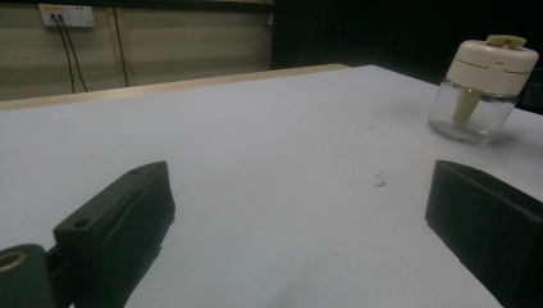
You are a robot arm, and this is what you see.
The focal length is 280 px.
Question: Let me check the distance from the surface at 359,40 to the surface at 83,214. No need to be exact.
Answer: My estimate is 113 cm.

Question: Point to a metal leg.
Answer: The camera can't see the metal leg from here.

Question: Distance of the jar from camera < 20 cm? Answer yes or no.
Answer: no

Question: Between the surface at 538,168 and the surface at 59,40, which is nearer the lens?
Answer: The surface at 538,168, by the look of it.

